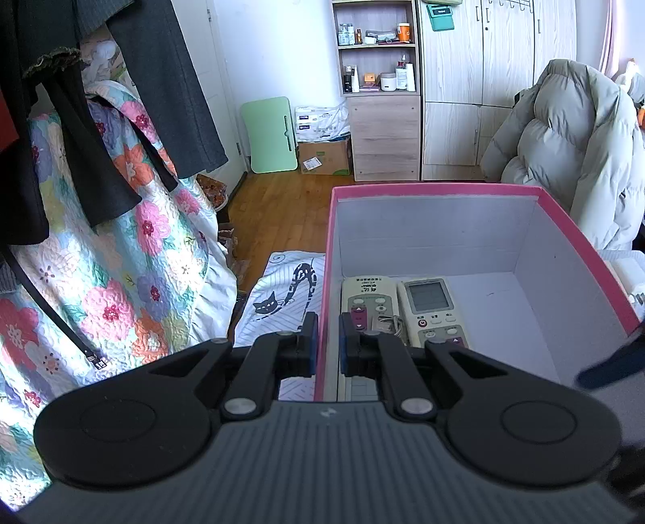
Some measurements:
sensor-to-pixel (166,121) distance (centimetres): 68.4
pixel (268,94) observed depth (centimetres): 197.3
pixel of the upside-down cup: not visible
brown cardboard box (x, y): (325,157)
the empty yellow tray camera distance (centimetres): no empty yellow tray visible
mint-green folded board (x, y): (271,135)
